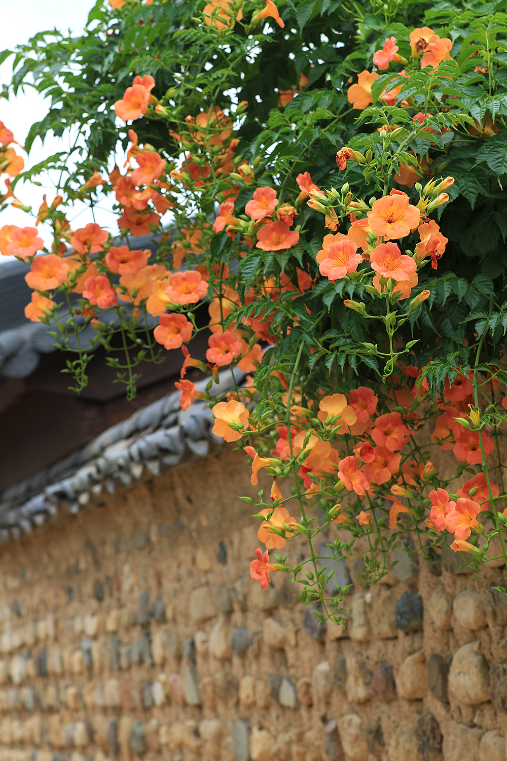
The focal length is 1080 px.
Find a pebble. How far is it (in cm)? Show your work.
Location: (469, 676)
Edge pixels: (467, 642), (471, 704)
Apparent size = √((471 − 467)² + (704 − 642)²) = 62 px
Actual size ≈ 13.5 cm
Depth = focal length × actual size / apparent size = 1080 × 13.5 / 62 = 235.2 cm
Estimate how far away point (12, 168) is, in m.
2.187
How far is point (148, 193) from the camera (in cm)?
205.1
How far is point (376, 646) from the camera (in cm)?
263.4
